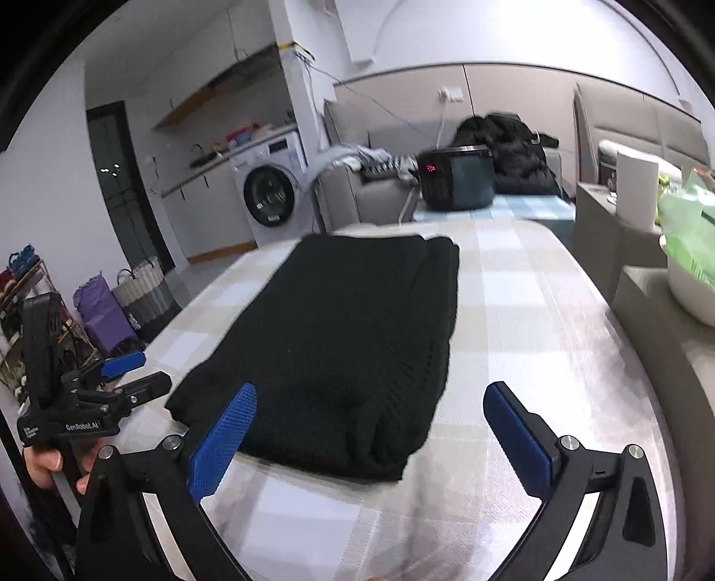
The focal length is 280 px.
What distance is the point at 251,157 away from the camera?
1995mm

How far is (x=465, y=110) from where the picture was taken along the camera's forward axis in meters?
1.816

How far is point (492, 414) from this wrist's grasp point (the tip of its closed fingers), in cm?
5.9

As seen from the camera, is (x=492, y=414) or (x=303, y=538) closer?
(x=492, y=414)

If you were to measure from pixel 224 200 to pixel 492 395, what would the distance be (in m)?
3.088

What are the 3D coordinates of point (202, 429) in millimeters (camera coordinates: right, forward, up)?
(-56, 75, -41)

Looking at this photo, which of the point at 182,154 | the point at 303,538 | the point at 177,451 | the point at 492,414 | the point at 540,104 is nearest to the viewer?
the point at 177,451

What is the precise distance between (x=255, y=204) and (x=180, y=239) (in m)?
1.733

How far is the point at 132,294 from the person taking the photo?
140.5 centimetres

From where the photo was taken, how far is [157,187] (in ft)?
8.089

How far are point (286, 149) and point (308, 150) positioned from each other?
191 mm

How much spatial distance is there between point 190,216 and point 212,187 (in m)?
0.567

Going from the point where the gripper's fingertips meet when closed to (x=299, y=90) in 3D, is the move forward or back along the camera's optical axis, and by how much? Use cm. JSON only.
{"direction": "forward", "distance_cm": 152.9}

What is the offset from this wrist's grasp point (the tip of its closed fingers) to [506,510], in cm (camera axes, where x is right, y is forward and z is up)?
(10.0, 1.2, -11.0)

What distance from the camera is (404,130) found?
200.9 centimetres

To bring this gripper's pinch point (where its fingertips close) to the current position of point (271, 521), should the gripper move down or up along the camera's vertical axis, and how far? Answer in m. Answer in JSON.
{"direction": "down", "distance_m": 0.138}

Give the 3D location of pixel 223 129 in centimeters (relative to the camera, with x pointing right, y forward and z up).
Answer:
(-159.3, 222.4, 196.3)

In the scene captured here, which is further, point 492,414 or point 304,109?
point 304,109

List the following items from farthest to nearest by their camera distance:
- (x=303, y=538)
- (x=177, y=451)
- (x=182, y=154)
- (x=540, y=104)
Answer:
1. (x=182, y=154)
2. (x=540, y=104)
3. (x=303, y=538)
4. (x=177, y=451)

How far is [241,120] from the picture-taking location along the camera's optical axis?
215.4 centimetres

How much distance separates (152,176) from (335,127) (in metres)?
2.487

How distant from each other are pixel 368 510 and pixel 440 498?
0.055m

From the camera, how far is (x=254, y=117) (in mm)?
2129

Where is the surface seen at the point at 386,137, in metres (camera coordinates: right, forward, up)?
(0.156, 2.067, 1.496)

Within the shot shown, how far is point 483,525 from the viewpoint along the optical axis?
0.449 feet

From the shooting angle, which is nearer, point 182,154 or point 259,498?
point 259,498

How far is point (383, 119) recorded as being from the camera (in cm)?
199.1
